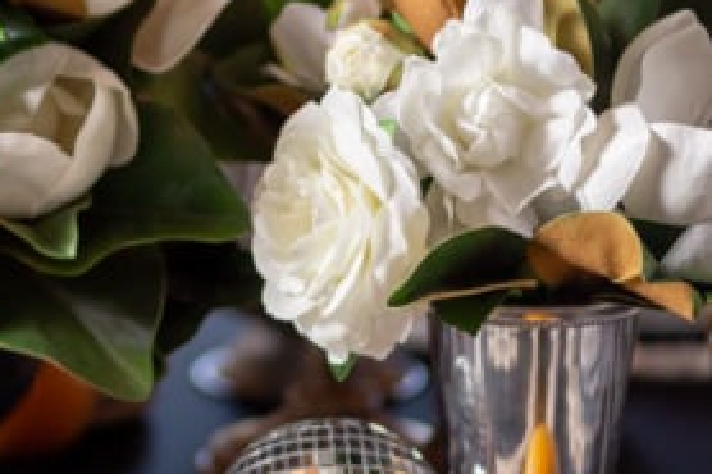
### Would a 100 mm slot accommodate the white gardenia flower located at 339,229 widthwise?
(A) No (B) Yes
(B)

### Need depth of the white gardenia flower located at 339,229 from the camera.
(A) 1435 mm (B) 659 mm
(A)

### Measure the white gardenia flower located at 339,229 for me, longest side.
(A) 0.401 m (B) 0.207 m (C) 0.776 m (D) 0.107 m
(D)

